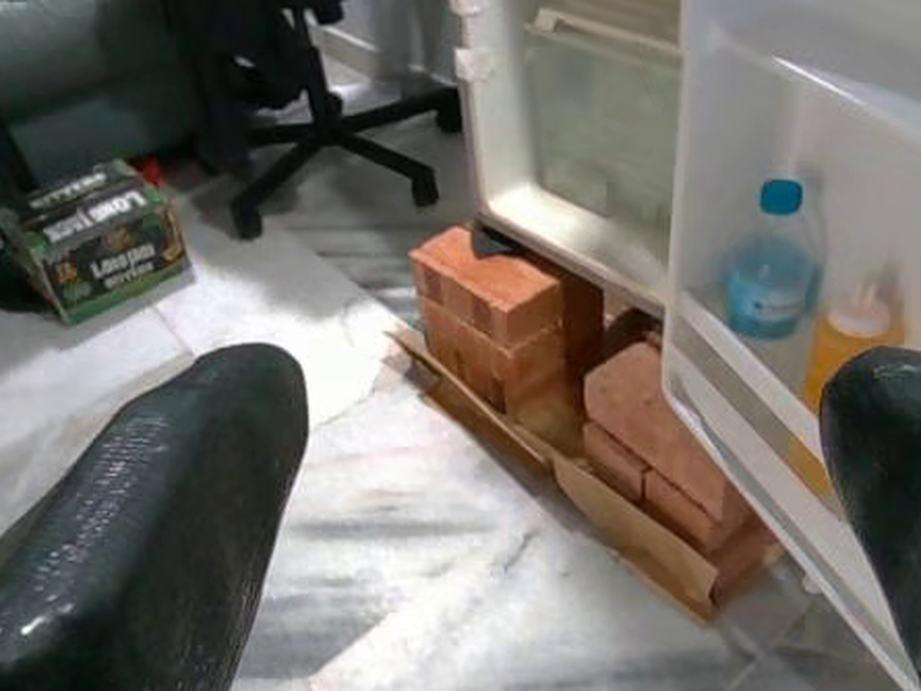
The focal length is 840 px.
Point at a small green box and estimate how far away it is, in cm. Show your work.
Pixel: (96, 238)
Endpoints: (26, 270), (168, 202)
Span in the image = √((168 − 26)² + (270 − 202)²) = 157 px
Real span ≈ 23.5 cm
Distance from the camera = focal length × real span / span in the image = 840 × 23.5 / 157 = 125.7 cm
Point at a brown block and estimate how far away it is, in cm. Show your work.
Pixel: (615, 462)
Endpoints: (584, 439), (643, 487)
Span in the image = √((643 − 584)² + (487 − 439)²) = 76 px
Real span ≈ 8.7 cm
Distance from the camera = focal length × real span / span in the image = 840 × 8.7 / 76 = 96.2 cm
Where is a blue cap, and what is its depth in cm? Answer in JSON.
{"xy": [781, 193], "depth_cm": 58.1}
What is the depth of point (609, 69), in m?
0.921
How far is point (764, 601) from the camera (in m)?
0.896
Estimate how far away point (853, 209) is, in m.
0.562
